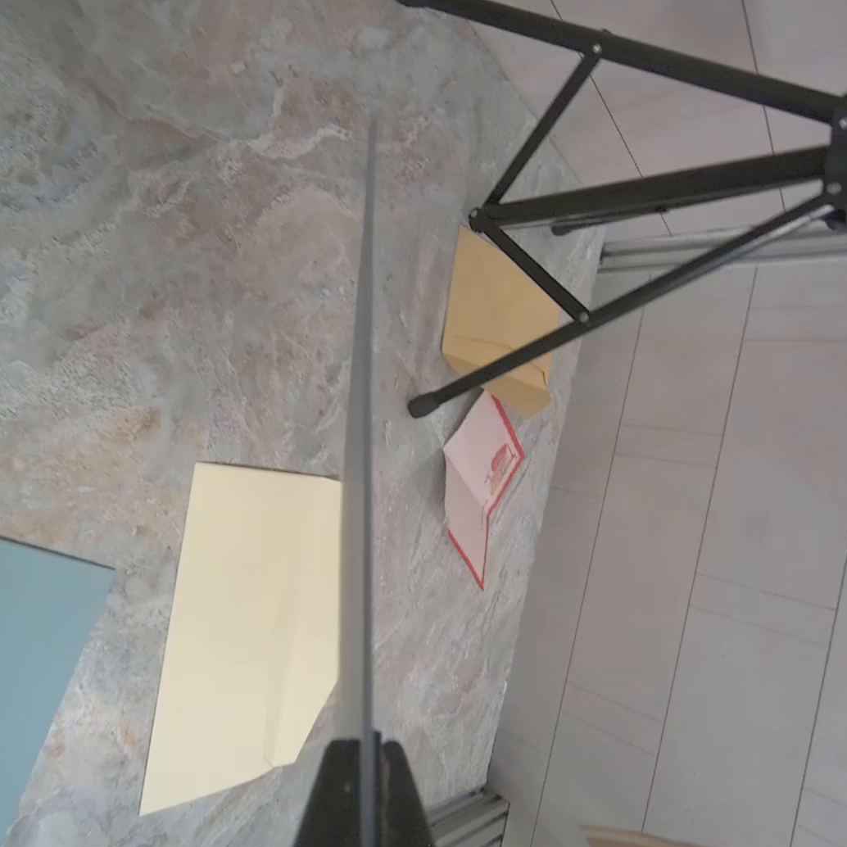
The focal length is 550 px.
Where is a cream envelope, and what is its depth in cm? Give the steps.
Position in the image: (253, 621)
Opposite edges: (231, 786), (280, 472)
Span in pixels = √((280 − 231)² + (786 − 472)²) = 318 px
Real span ≈ 22.0 cm
Depth = focal length × real span / span in pixels = 550 × 22.0 / 318 = 38.1 cm
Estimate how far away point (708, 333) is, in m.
0.693
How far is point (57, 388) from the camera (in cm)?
28.8
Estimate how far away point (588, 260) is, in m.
0.709
